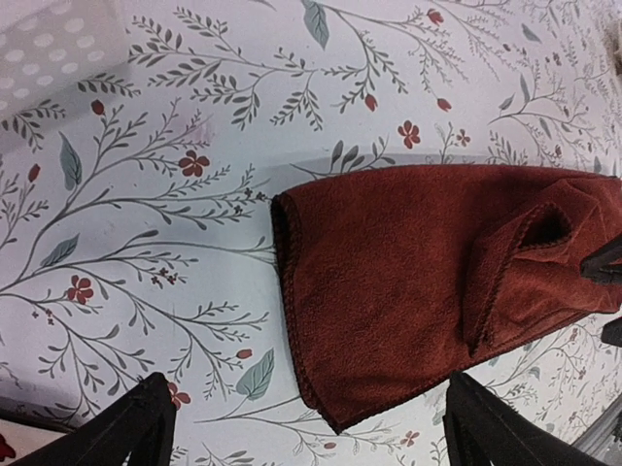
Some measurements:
What depth would a depth sensor at the camera report for the spot at pixel (128, 62)?
(A) 14.7 cm (B) 7.7 cm
-> (A) 14.7 cm
is the spot at pixel (321, 433) further away than 10 cm from cam
(A) No (B) Yes
-> (B) Yes
How far does the camera sit from the spot at pixel (346, 196)?
(A) 30.0 cm (B) 16.3 cm
-> (B) 16.3 cm
Checking: how far is the spot at pixel (131, 310) from my camera right now?
(A) 15.1 cm (B) 26.9 cm
-> (A) 15.1 cm
